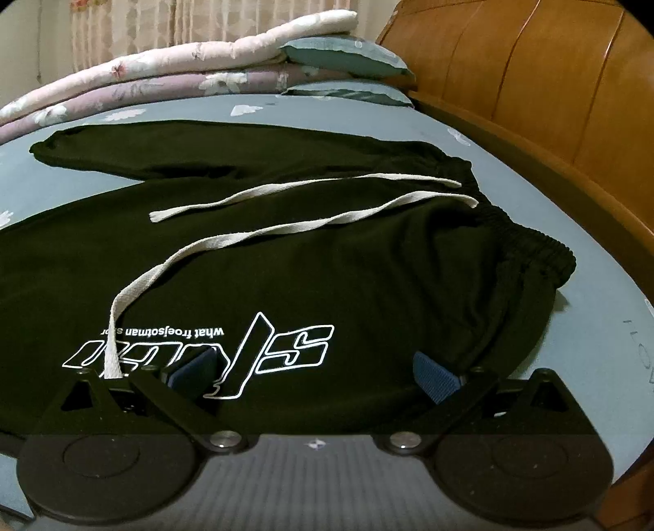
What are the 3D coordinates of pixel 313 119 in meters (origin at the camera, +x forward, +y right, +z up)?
(0.529, -0.008, 0.312)

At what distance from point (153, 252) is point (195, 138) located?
277 mm

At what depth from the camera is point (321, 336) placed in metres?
0.152

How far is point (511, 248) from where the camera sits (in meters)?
0.184

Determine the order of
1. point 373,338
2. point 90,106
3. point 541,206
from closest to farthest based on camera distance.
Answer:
point 373,338 < point 541,206 < point 90,106

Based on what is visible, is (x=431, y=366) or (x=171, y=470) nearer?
(x=171, y=470)

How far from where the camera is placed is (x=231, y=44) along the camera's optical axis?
73.7cm

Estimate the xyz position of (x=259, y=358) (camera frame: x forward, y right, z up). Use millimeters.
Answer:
(142, -28, -37)

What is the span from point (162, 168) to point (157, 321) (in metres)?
0.202

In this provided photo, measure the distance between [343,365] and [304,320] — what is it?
0.106 feet

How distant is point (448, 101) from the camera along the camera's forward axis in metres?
0.670

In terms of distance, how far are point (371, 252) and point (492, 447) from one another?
151mm

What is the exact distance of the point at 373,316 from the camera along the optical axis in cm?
15.9

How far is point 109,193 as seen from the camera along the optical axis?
23.4 centimetres

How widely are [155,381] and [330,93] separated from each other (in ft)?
3.156

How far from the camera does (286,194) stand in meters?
0.233

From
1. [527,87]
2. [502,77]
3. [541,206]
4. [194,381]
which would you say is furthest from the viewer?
[502,77]

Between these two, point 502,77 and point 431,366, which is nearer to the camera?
point 431,366

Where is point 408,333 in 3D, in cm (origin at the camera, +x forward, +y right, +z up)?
(15.1, 4.7, -2.6)

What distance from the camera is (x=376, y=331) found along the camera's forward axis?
0.153 meters

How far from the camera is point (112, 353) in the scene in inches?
5.03

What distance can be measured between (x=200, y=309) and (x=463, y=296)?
0.148 m

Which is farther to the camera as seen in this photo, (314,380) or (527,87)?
(527,87)
